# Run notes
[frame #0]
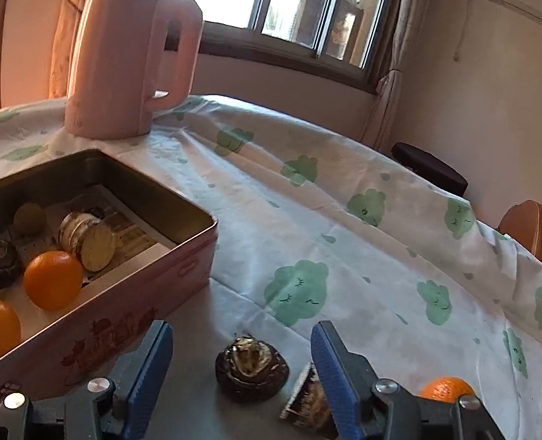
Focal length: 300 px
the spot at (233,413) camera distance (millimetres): 125
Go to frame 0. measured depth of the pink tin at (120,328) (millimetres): 127
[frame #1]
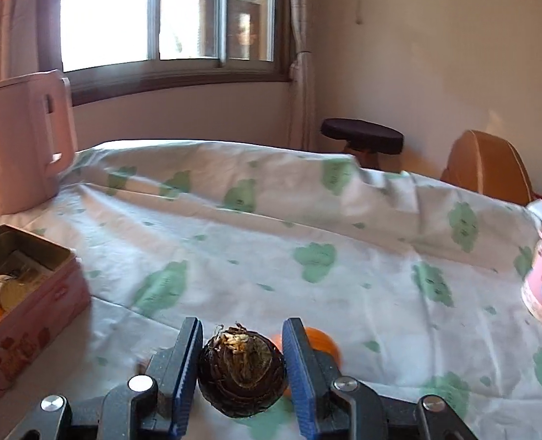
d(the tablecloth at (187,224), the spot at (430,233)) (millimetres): 284
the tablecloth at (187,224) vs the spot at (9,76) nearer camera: tablecloth at (187,224)
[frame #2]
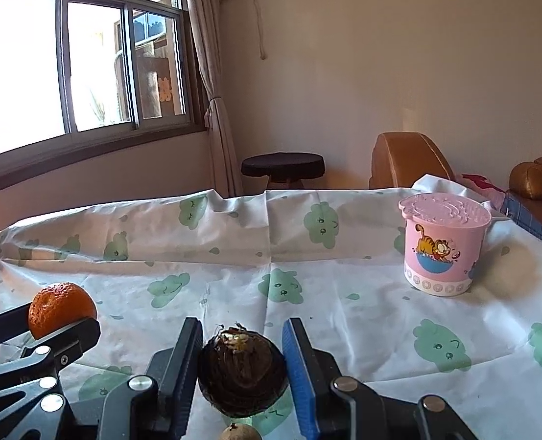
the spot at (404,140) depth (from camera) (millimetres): 1289
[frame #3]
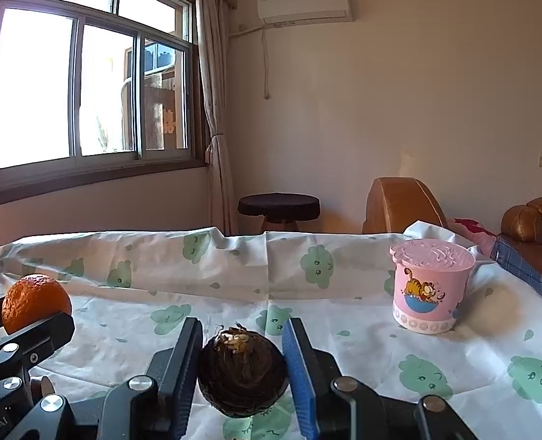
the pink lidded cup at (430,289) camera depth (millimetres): 273
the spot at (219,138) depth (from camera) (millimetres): 2340
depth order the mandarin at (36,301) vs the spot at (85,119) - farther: spot at (85,119)
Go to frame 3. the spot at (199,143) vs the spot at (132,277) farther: spot at (199,143)
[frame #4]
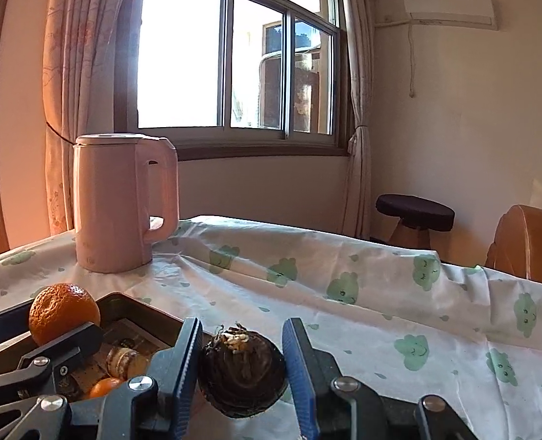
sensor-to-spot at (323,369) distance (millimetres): 81
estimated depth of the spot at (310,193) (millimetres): 2079
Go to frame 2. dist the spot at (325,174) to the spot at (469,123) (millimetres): 1303
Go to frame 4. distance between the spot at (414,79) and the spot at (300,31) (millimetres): 1023
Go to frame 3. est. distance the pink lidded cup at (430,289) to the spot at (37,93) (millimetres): 1704
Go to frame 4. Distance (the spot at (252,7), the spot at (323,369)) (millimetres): 1964
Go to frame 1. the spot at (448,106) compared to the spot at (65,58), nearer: spot at (65,58)
